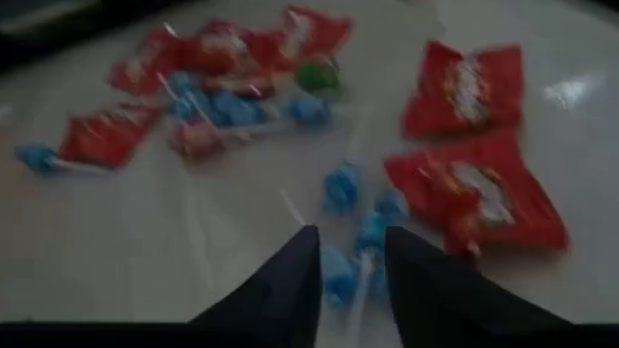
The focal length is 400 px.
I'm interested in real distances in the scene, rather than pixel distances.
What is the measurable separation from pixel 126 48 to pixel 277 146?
26.8cm

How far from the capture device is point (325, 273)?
0.604 feet

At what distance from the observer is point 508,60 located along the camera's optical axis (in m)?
0.261

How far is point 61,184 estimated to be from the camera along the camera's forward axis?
0.303 metres

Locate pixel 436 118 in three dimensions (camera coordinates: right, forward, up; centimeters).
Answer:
(8.0, 24.6, 3.5)

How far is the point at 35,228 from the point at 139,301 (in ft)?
0.386

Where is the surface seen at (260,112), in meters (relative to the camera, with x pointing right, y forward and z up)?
(-0.035, 0.288, 0.044)

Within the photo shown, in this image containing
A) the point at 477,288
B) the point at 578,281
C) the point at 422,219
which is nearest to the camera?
the point at 477,288

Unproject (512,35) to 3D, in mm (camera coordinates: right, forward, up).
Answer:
(156, 299, 106)

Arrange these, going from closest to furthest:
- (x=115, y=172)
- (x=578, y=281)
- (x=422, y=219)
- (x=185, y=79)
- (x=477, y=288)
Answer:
(x=477, y=288)
(x=578, y=281)
(x=422, y=219)
(x=115, y=172)
(x=185, y=79)

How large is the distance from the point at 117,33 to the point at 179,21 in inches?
3.19

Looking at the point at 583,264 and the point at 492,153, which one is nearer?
the point at 583,264

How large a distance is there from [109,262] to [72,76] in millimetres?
271

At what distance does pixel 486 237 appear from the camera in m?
0.178

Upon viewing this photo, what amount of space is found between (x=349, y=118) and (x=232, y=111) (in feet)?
0.276

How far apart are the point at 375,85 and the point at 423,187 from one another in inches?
4.40

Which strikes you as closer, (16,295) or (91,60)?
(16,295)

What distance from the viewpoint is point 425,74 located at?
272mm

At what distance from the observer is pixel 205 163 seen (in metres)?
0.281

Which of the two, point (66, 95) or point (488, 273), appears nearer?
point (488, 273)

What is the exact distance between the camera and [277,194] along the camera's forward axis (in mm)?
247

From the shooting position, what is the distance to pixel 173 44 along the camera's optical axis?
39.3 centimetres

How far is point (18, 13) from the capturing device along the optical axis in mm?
556
